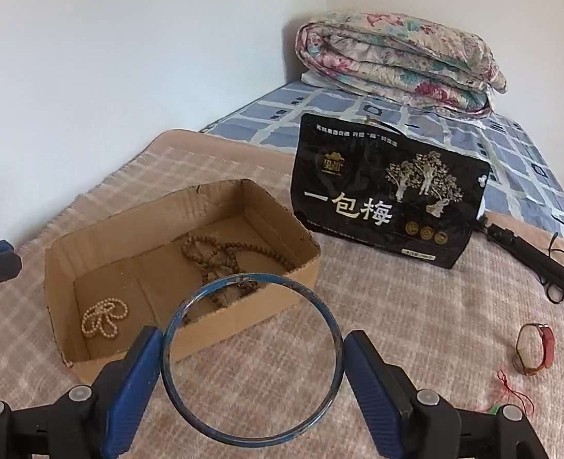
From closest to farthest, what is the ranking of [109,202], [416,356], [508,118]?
[416,356] < [109,202] < [508,118]

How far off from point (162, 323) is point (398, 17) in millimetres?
1127

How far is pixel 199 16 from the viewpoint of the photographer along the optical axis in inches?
23.38

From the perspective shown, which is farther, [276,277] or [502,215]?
[502,215]

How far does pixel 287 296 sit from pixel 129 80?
1.577 feet

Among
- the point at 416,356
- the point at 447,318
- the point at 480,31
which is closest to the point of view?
the point at 416,356

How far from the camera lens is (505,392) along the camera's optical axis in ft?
0.80

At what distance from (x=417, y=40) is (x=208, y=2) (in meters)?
0.66

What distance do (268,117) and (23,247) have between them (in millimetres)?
661

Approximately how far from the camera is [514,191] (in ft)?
2.01

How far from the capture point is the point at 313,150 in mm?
379

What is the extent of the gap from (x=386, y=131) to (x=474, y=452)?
1.111ft

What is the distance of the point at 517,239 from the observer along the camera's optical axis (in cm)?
40.8

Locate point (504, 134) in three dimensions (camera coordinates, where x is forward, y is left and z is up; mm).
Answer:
(969, -865, 372)

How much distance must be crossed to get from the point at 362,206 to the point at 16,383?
1.485ft

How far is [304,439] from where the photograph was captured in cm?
22.1

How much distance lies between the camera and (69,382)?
23.2cm

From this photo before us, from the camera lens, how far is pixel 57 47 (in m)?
0.33

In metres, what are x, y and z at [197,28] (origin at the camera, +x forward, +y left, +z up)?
(0.604, 0.179, 0.464)

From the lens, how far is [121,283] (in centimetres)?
32.7

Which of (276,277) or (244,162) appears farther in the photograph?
(244,162)

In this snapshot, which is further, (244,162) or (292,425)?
(244,162)

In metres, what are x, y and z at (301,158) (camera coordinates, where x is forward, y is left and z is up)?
(0.386, -0.024, 0.087)
